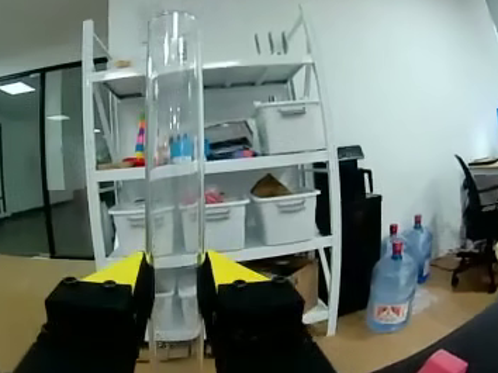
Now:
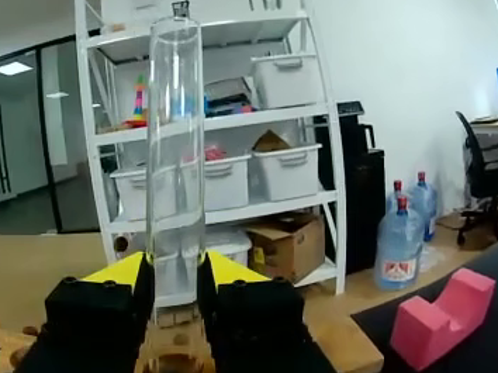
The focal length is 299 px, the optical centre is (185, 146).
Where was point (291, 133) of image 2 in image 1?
[291, 176]
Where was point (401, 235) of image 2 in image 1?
[395, 280]
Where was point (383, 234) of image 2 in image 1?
[377, 278]
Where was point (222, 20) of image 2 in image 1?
[228, 61]
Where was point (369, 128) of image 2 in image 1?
[368, 173]
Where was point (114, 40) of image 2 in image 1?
[120, 75]
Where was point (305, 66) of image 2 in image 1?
[308, 113]
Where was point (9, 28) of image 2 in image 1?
[15, 48]
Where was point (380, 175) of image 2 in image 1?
[376, 219]
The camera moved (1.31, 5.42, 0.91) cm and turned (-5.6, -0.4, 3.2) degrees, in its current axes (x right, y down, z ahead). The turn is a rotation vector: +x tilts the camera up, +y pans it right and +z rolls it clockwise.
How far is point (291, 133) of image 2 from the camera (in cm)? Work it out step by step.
Match in image 1: (291, 176)
Lens distortion: too large to triangulate
Depth by eye ≈ 173.6 cm
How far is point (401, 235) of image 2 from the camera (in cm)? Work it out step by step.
Match in image 1: (395, 280)
Lens distortion: too large to triangulate
Depth by eye ≈ 111.2 cm
